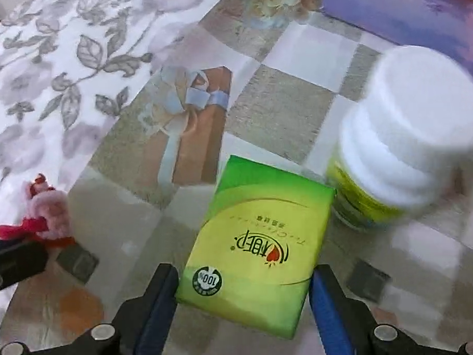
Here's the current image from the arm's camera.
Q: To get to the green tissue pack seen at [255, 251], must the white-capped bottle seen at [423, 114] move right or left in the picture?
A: left
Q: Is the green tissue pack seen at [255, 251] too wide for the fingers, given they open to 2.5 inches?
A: no
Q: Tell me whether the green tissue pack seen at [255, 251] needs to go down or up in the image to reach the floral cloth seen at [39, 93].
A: up
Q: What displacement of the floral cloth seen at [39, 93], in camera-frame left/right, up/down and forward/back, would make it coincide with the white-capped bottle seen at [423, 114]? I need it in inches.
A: right: 9.7 inches; down: 2.4 inches; back: 5.8 inches
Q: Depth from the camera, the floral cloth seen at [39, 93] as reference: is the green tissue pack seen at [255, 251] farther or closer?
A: closer
